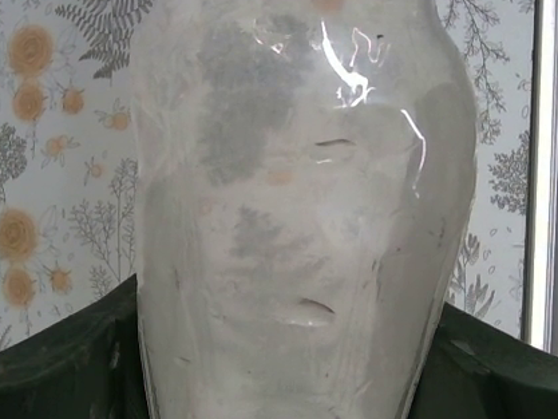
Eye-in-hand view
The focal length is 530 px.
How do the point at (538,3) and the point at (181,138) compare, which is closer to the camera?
The point at (181,138).
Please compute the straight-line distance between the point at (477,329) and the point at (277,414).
1.5 inches.
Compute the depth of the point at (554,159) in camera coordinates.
13.3 inches.
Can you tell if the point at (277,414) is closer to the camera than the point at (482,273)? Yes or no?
Yes.
